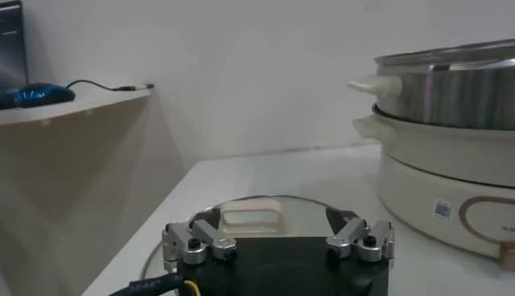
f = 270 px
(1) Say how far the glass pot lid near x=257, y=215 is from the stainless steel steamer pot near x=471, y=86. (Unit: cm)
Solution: Approximately 26.9 cm.
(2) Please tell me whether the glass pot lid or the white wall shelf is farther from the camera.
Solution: That would be the white wall shelf.
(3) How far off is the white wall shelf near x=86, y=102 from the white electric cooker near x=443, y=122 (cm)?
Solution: Around 53.0 cm.
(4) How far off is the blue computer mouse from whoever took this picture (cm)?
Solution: Its depth is about 43.8 cm.
